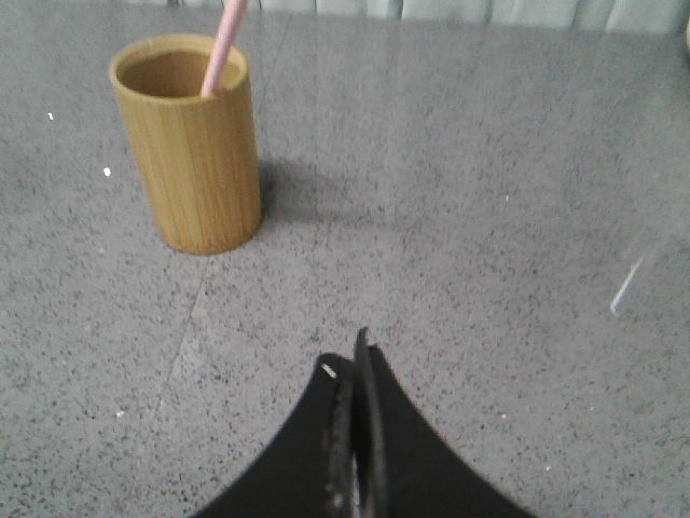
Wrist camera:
Q: Would it be wrong to say the gripper is to the right of the bamboo cylinder at (192,145) in the wrist camera image?
a. no b. yes
A: a.
Q: Should a centred tool travel towards or away from the right side of the frame to grab the bamboo cylinder at (192,145)?
a. away from b. towards
A: a.
